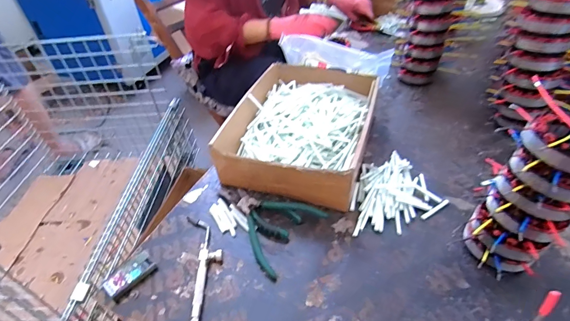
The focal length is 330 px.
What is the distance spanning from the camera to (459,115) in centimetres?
73.4

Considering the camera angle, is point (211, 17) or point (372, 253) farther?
point (211, 17)

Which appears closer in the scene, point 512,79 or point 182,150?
point 512,79

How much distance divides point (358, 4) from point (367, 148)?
24.39 inches

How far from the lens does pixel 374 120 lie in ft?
2.34

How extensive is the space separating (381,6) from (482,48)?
368 mm

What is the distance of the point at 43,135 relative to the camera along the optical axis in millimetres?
1332

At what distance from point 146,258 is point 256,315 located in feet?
0.59

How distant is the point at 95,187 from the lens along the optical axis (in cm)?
124.8

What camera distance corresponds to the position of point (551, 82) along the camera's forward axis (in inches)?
23.69

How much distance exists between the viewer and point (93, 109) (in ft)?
4.00

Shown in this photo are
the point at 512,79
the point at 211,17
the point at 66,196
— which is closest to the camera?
the point at 512,79

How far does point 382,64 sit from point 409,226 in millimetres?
344

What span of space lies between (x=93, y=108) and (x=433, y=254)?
1213 millimetres

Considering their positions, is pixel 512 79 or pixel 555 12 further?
pixel 512 79

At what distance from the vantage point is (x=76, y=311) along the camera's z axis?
664 mm

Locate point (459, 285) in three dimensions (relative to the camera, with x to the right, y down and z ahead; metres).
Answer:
(0.227, 0.163, 0.434)

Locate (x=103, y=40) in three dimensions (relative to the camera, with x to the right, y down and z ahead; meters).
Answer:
(-0.572, -0.378, 1.051)

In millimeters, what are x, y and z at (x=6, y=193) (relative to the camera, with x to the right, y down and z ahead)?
(-983, 117, 1189)

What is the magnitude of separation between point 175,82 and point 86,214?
1.798ft

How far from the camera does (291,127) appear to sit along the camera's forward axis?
0.65m

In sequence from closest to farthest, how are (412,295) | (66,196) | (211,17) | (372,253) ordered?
(412,295) < (372,253) < (211,17) < (66,196)

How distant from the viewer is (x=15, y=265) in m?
1.02
